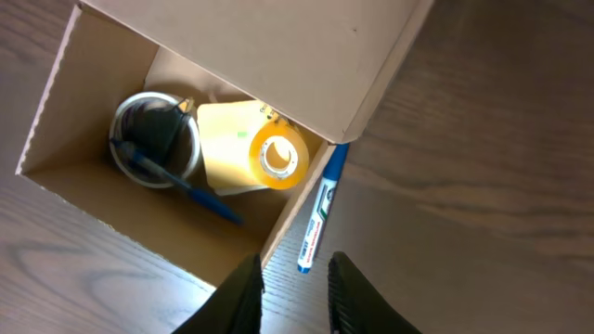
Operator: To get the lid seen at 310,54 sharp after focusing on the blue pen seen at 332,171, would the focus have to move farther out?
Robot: No.
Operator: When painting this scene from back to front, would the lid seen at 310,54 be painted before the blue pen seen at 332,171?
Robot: No.
